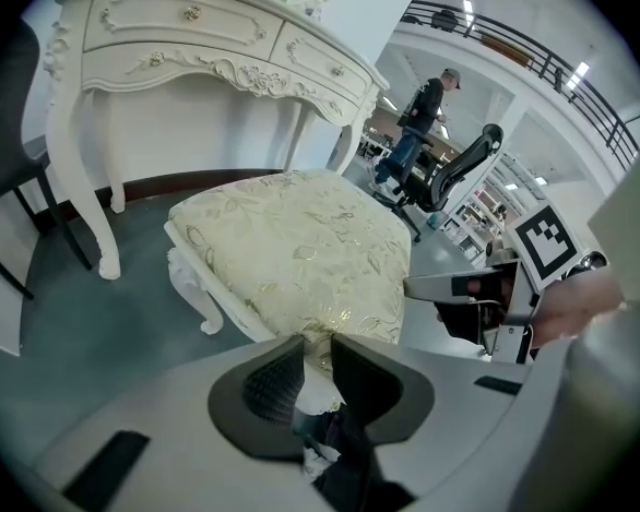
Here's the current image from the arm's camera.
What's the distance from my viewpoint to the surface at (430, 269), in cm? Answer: 120.4 centimetres.
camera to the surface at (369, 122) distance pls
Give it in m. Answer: 5.136 metres.
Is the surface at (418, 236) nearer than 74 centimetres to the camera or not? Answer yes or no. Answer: No.
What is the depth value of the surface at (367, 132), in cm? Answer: 483.0 centimetres.
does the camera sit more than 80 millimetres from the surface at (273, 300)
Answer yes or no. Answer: Yes.
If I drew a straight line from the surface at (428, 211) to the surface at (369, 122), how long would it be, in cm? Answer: 626.9 centimetres.
